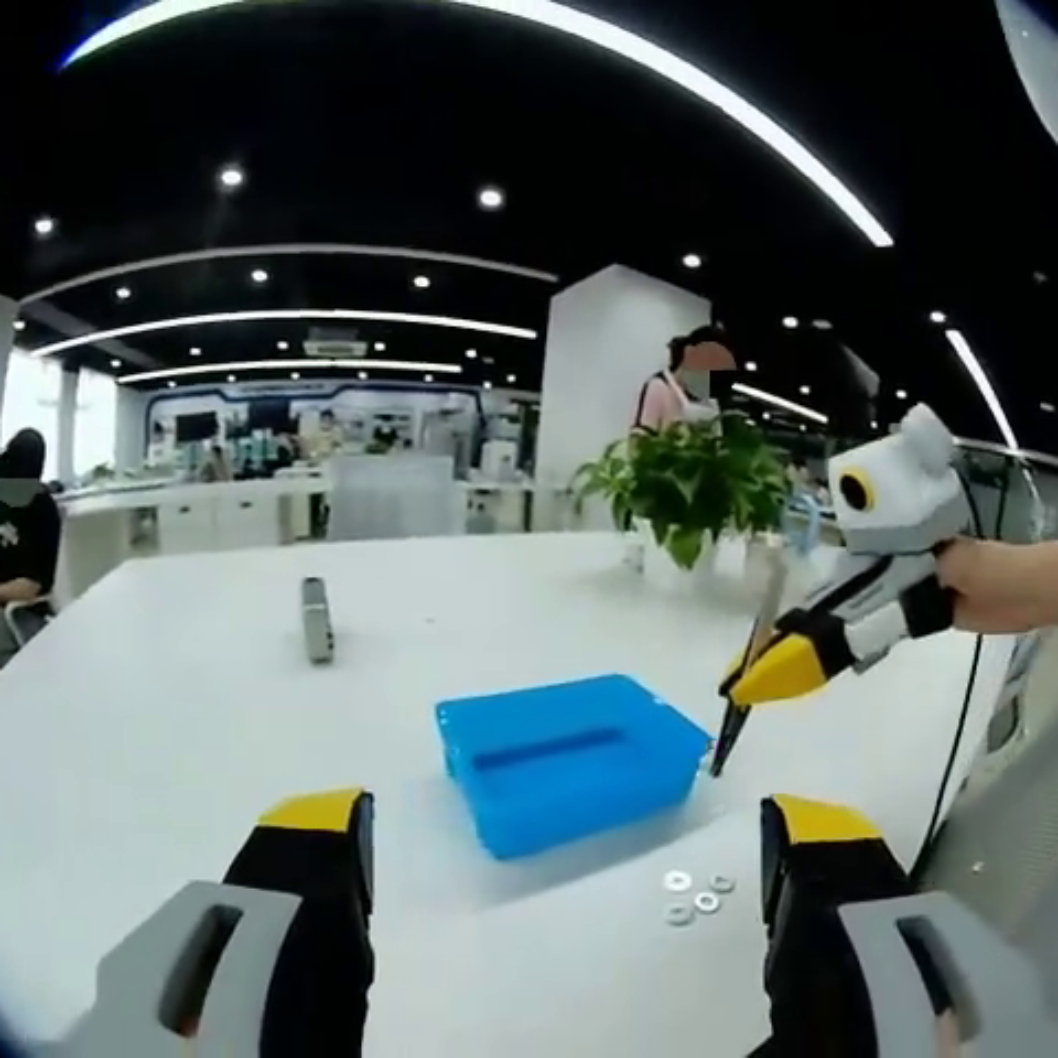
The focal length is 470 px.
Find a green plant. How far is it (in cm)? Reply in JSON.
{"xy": [706, 479], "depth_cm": 71.9}
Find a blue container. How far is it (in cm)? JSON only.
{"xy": [563, 761], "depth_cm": 34.6}
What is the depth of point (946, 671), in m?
0.532
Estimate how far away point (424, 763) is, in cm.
32.8
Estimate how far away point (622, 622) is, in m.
0.671
